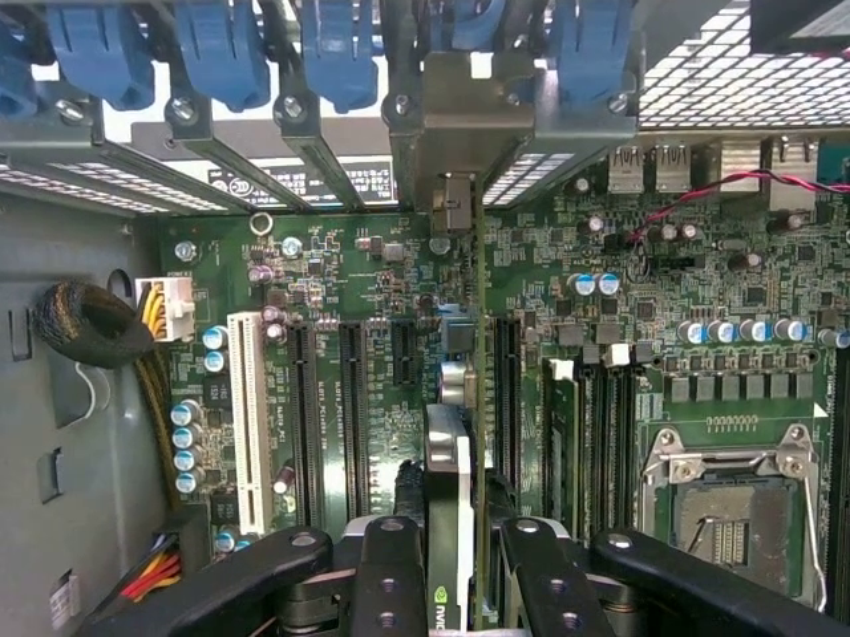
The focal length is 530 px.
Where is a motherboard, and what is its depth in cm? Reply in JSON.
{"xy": [656, 377], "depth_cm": 21.4}
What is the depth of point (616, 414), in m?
0.214
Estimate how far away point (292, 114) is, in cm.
9.7
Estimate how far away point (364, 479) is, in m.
0.215
